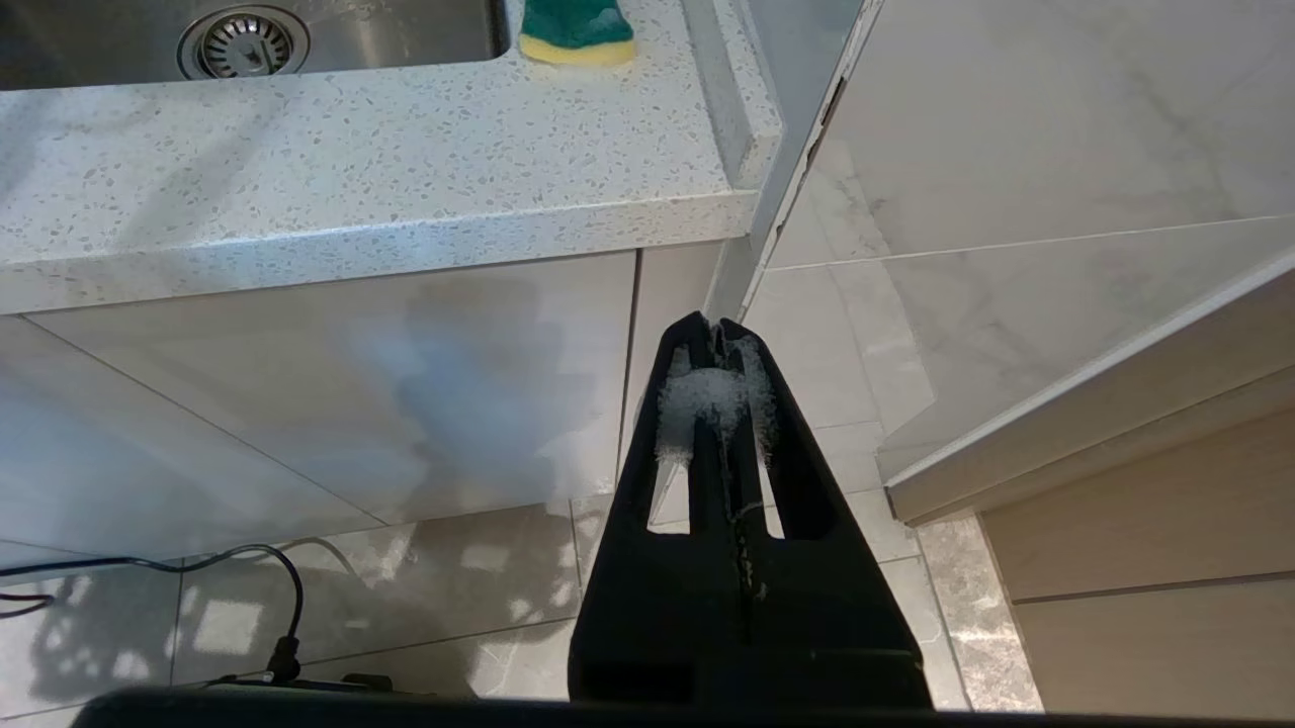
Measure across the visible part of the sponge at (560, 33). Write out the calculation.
True size ≈ 5.4 cm
Edge pixels: (521, 33), (632, 33)
Size in the image = 632 − 521 = 111 px
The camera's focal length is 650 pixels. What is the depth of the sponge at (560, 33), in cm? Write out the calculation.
Depth = focal length × true size / size in the image = 650 × 5.4 / 111 = 31.6 cm
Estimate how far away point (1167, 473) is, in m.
0.687
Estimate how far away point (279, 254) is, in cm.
28.8
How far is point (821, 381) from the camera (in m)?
0.525
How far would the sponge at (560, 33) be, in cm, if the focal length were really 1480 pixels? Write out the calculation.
Depth = focal length × true size / size in the image = 1480 × 5.4 / 111 = 72.0 cm
